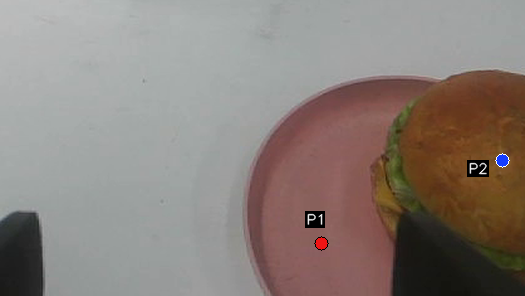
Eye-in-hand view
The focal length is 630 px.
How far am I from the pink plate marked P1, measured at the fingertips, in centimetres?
26.8 centimeters

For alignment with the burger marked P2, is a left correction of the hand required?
no

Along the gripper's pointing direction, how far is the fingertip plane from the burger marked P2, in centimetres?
15.8 centimeters

